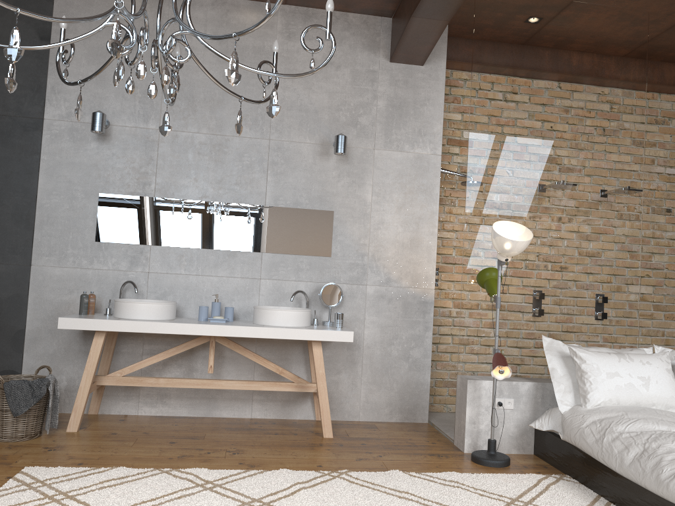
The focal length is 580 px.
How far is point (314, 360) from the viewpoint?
13.9 feet

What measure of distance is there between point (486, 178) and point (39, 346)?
359 centimetres

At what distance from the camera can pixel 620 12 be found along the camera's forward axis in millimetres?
4522

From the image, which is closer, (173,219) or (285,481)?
(285,481)

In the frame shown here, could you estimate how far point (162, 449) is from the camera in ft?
12.0

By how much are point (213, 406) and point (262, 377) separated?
17.0 inches

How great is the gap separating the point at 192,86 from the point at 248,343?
2.10 meters

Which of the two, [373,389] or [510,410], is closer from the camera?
[510,410]

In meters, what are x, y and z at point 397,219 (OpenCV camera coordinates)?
(0.50, -0.28, 4.85)

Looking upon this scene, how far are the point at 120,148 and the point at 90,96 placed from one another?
18.2 inches

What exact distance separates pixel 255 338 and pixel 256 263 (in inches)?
23.5

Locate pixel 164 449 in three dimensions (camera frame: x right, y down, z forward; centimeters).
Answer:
(-108, 123, 366)

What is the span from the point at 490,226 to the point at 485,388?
1.17 metres

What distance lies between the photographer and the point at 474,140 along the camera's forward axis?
4.31m

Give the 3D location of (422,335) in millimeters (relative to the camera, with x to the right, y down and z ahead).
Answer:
(701, 685, 4840)

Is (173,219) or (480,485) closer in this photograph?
(480,485)

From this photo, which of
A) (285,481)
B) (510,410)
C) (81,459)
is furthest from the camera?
(510,410)

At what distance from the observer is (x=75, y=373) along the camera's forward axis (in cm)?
445

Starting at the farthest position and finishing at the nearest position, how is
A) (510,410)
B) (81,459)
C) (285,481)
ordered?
1. (510,410)
2. (81,459)
3. (285,481)

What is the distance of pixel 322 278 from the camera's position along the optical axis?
4.74 m

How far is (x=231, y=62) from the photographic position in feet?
6.72

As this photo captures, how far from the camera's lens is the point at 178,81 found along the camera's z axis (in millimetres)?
2378

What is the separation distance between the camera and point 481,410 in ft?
13.2
